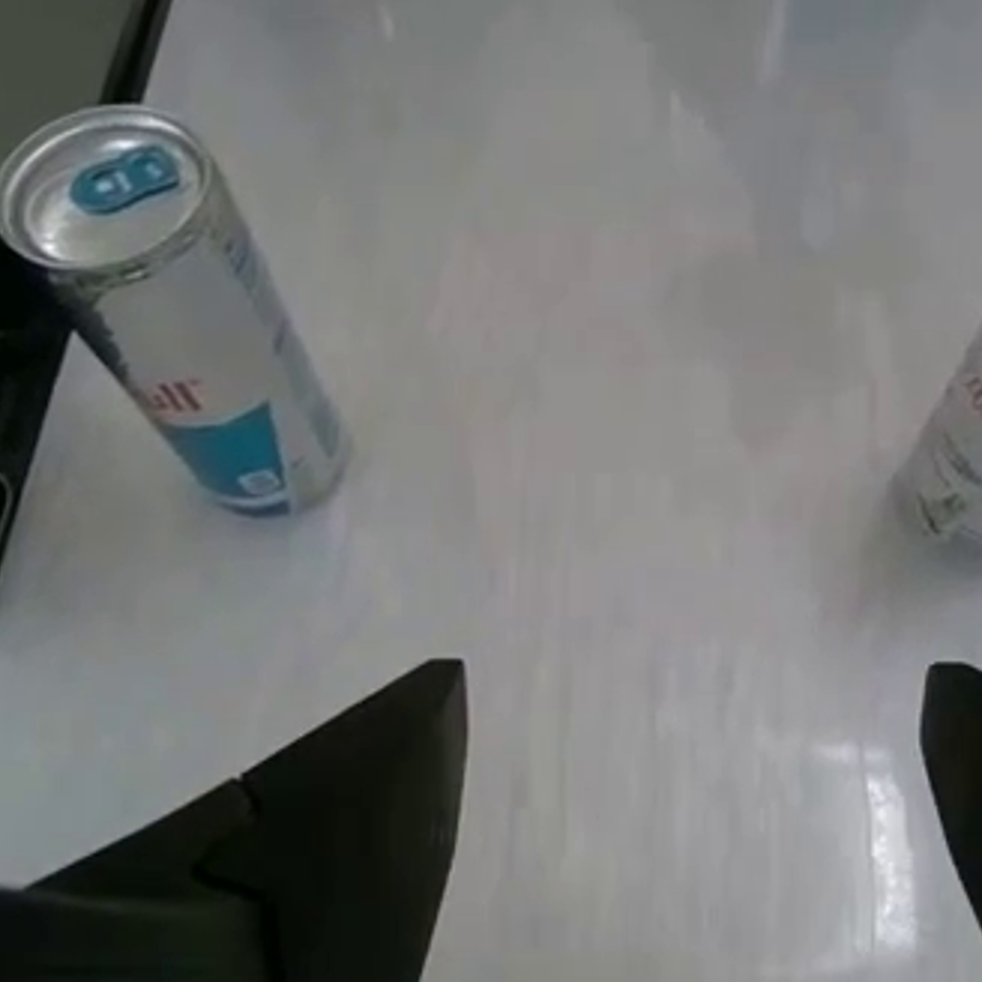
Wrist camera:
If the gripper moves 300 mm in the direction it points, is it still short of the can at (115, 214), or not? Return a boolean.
False
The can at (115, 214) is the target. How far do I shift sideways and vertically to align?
Left by 130 mm and up by 48 mm.
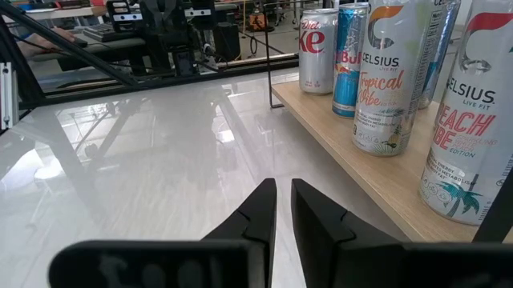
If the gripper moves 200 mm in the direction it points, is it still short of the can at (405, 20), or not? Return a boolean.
False
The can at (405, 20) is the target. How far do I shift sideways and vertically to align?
Right by 102 mm and up by 77 mm.
